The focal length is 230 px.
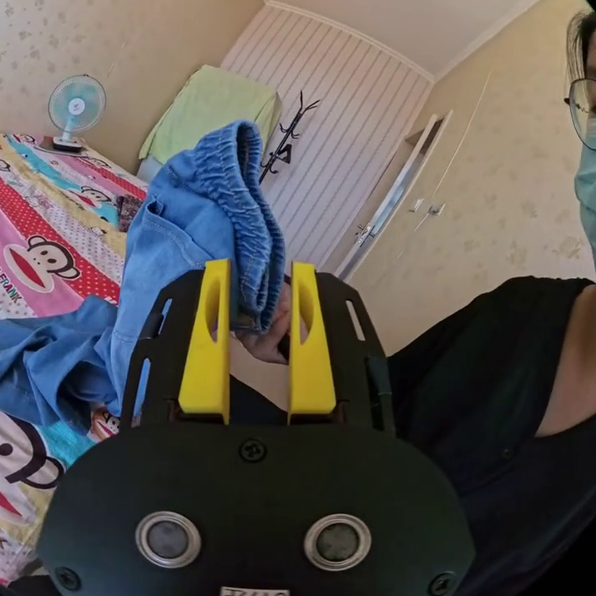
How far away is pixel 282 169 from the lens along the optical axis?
211.6cm

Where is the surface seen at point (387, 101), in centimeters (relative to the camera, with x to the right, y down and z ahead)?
(101.6, -195.9, 180.8)

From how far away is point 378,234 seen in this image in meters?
1.65

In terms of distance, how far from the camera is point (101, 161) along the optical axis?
92.9 centimetres

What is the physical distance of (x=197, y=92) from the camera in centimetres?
149.2

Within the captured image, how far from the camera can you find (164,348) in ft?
0.24

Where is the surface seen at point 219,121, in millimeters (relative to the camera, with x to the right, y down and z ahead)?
(-664, -1557, 1623)

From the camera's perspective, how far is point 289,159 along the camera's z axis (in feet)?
6.26

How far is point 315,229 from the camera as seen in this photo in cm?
239.3

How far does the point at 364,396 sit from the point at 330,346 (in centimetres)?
2.1

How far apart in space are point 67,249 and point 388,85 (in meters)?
2.92

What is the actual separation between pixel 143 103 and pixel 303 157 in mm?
1608

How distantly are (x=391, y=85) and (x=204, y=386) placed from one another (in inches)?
115.91

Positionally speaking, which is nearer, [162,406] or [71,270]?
[162,406]

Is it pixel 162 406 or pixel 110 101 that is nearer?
pixel 162 406

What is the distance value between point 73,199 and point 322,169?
213.1 cm

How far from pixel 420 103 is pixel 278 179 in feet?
5.90

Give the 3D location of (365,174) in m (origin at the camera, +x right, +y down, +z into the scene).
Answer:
(0.720, -1.221, 2.151)

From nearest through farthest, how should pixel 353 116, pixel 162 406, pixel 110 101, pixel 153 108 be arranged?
1. pixel 162 406
2. pixel 110 101
3. pixel 153 108
4. pixel 353 116

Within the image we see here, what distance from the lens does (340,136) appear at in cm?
198.7

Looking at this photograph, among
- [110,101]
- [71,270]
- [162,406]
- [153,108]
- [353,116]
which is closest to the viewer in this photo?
[162,406]

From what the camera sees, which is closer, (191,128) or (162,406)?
(162,406)

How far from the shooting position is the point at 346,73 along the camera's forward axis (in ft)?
5.57
